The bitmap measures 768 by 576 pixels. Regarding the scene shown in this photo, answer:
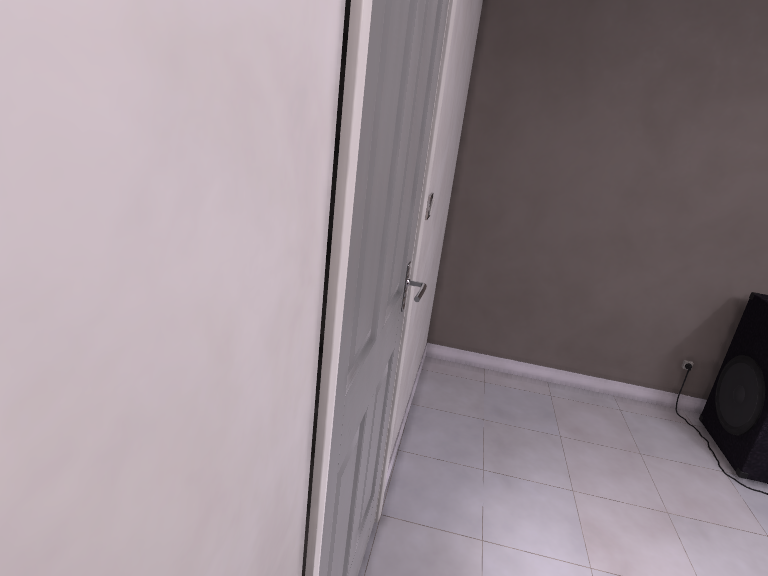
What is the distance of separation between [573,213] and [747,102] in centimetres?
93.6

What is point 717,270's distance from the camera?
261.0 cm

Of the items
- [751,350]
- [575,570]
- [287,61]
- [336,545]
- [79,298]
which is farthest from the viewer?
[751,350]

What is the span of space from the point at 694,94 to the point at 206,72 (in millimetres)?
2789

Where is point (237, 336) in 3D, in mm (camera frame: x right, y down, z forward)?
(-123, 41, 400)

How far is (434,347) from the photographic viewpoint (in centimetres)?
312.1

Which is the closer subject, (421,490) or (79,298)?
(79,298)

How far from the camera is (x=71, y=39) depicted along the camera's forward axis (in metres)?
0.199

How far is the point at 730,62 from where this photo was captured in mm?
2302

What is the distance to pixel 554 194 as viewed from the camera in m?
2.667

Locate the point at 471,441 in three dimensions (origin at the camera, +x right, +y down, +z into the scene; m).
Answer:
(0.437, 0.766, 2.376)

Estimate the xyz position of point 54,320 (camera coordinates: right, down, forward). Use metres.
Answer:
(-0.150, 0.015, 0.216)

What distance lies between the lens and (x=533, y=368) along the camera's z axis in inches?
118.81

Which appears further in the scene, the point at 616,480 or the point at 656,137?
the point at 656,137

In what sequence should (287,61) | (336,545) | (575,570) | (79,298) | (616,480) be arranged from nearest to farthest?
1. (79,298)
2. (287,61)
3. (336,545)
4. (575,570)
5. (616,480)

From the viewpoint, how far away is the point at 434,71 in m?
1.206

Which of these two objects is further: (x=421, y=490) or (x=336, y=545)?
(x=421, y=490)

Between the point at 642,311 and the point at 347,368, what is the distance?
2487mm

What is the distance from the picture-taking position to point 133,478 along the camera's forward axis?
296mm

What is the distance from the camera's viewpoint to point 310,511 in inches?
29.52

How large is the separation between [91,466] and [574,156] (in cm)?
273.6

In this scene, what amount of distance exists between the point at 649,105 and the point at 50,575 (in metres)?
2.878

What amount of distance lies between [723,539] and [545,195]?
5.855ft
